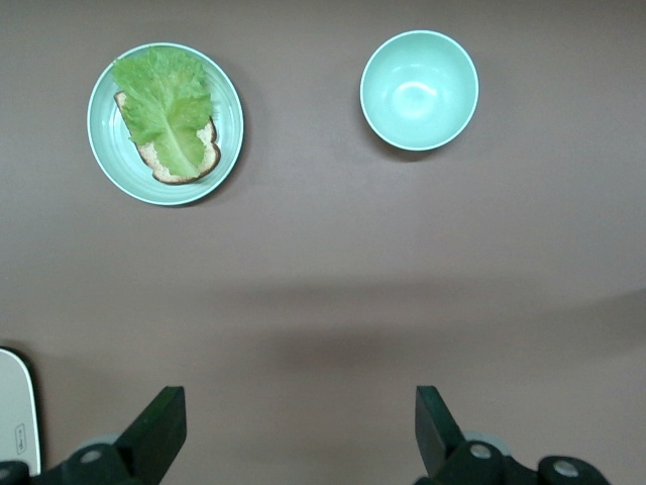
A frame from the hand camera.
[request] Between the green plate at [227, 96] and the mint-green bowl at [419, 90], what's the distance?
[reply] Around 24.1 centimetres
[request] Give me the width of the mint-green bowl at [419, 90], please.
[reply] Around 13.6 centimetres
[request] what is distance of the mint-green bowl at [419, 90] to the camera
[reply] Around 48.4 centimetres
